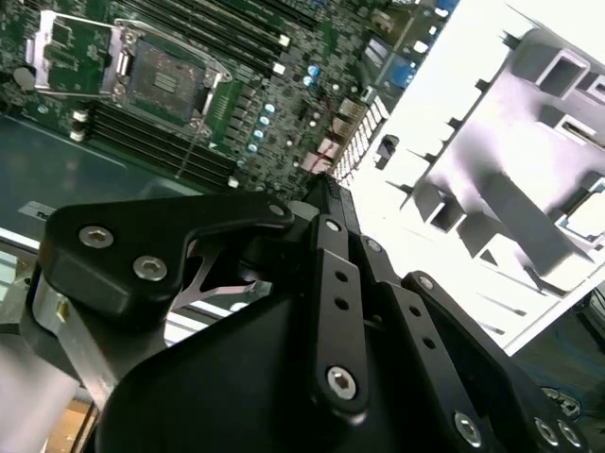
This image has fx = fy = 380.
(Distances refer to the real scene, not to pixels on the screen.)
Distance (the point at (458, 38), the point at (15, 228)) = 29.2cm
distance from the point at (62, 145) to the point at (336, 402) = 38.1cm
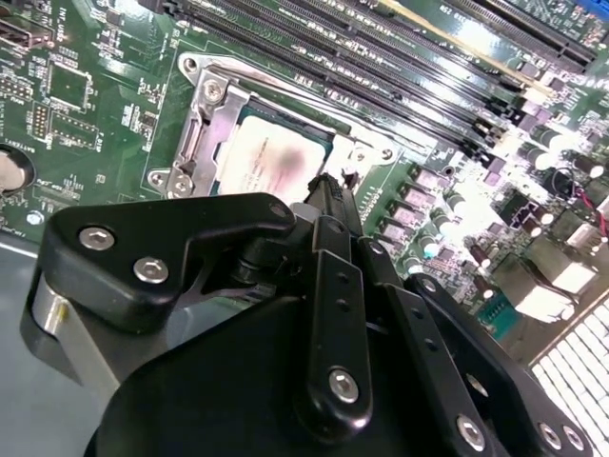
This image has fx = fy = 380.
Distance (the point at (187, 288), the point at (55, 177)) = 13.1cm
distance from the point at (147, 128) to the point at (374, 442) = 15.7cm
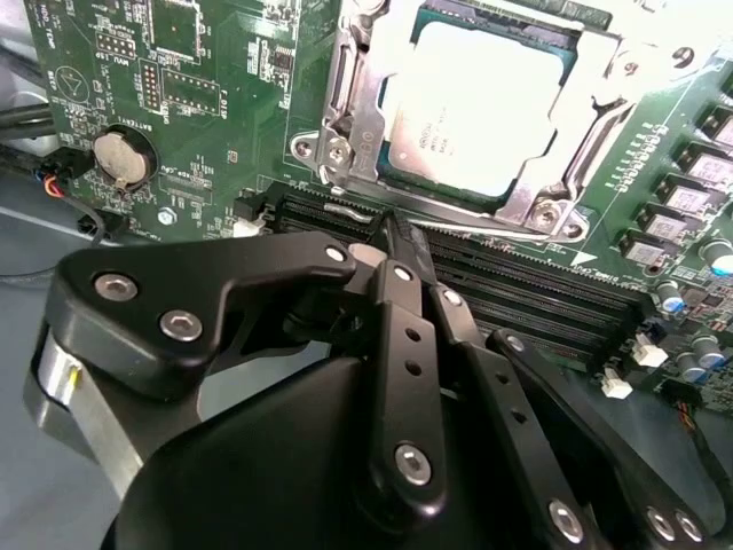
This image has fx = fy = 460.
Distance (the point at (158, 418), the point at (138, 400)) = 0.5cm
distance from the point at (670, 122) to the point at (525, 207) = 4.5cm
